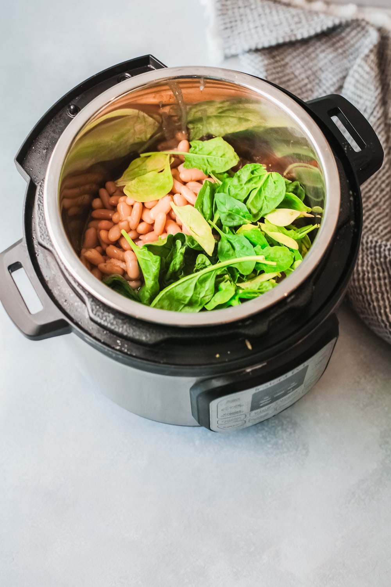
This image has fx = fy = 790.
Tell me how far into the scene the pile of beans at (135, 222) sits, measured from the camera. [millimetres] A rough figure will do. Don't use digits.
Six hundred sixty-two millimetres

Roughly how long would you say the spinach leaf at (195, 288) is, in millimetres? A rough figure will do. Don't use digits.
Eighty-six millimetres

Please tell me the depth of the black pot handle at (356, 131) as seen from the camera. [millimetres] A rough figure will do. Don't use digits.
Six hundred eighteen millimetres

